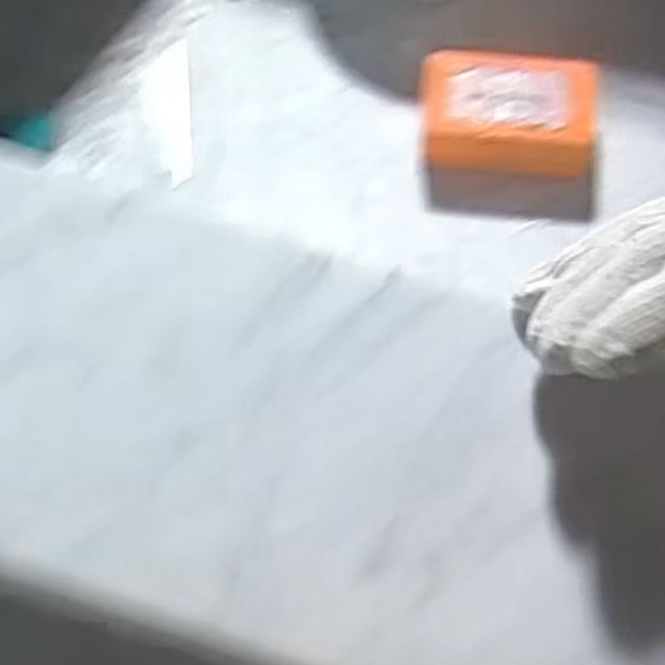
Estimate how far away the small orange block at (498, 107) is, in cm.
50.7
